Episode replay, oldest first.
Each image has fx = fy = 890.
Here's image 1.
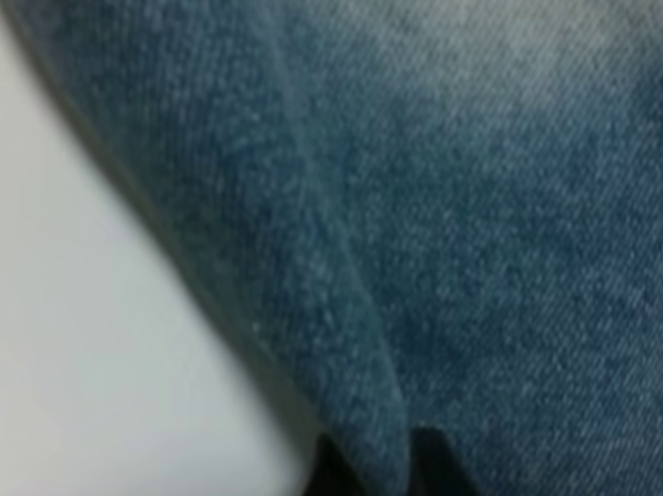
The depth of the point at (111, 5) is 10.7 cm.
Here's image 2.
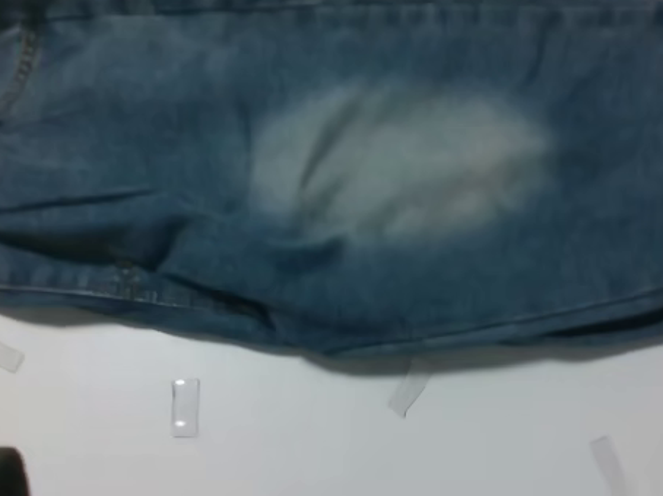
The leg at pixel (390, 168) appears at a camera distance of 46.8 cm.
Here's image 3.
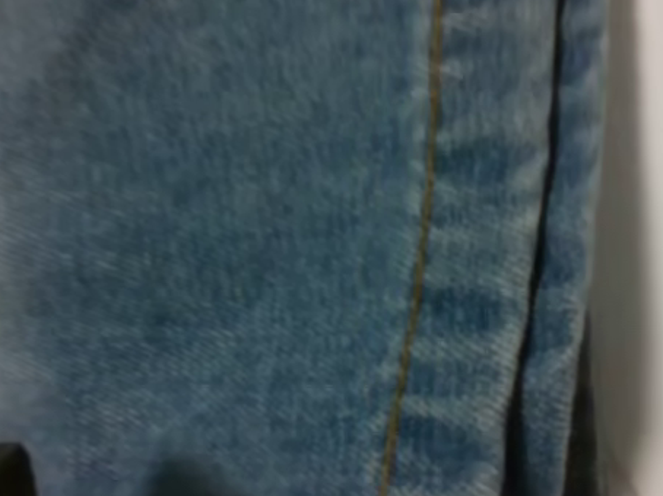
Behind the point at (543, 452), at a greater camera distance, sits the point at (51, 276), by 2.6 cm.
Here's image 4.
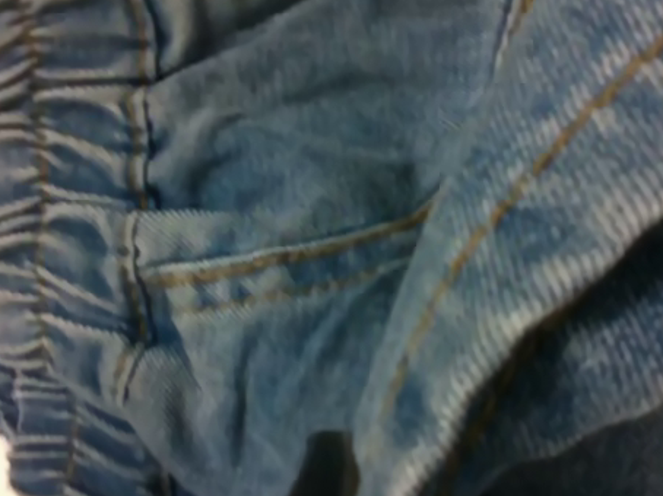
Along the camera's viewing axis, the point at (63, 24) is 19.0 cm out.
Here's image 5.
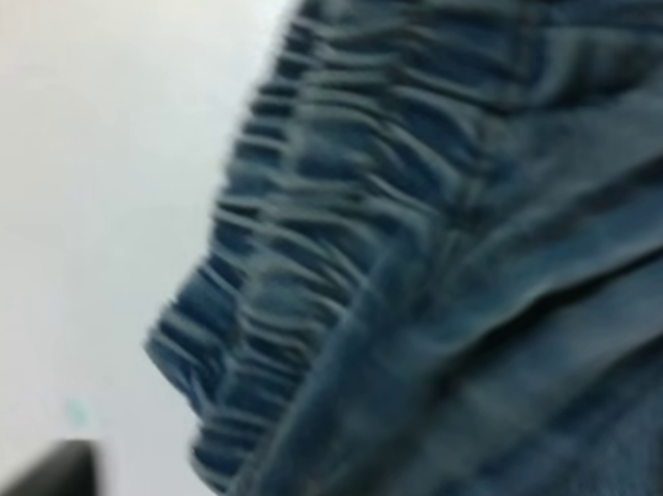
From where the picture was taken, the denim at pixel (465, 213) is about 18.9 cm away.
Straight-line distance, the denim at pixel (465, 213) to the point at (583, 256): 2.7 cm.
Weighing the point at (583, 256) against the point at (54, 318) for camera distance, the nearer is the point at (583, 256).
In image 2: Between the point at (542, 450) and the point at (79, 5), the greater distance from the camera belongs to the point at (79, 5).
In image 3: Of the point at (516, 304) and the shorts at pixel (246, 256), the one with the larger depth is the shorts at pixel (246, 256).
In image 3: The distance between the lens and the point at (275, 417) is 14.0 cm.
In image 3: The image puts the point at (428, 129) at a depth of 13.2 cm.
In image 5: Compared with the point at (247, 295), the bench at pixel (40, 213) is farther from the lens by 6.4 cm.
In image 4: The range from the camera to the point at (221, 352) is 18.5 cm.
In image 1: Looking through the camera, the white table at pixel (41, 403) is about 11.7 cm away.
